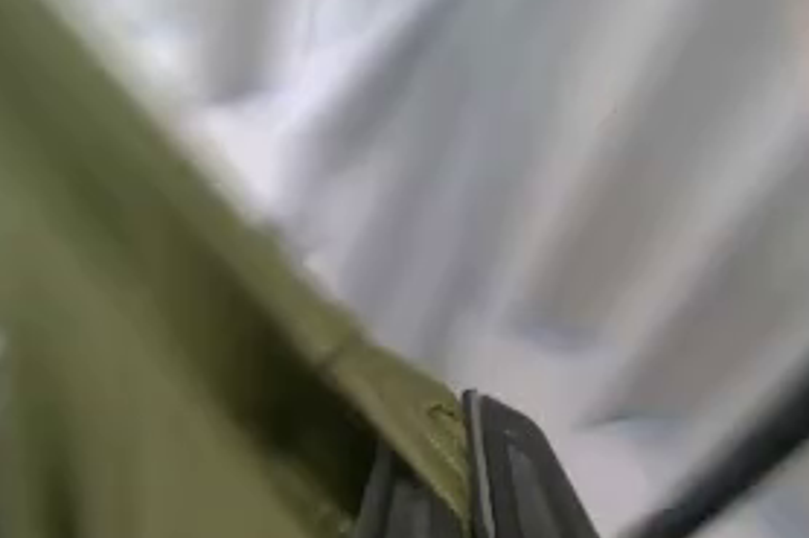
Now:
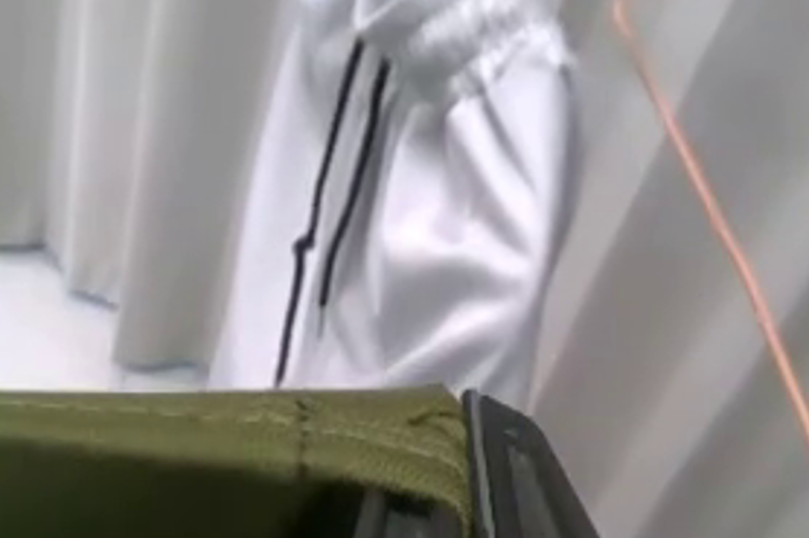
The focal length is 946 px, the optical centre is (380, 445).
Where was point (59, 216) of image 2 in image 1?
out of view
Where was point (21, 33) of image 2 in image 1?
out of view
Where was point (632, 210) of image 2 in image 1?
out of view
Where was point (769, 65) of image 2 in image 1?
out of view
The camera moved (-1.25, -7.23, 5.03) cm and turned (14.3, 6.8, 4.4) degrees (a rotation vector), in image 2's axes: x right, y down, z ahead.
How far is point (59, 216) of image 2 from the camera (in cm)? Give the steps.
Match in image 1: out of view, so can't triangulate
Estimated depth: about 165.7 cm
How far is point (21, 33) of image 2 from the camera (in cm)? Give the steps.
Match in image 1: out of view, so can't triangulate
Estimated depth: about 145.3 cm
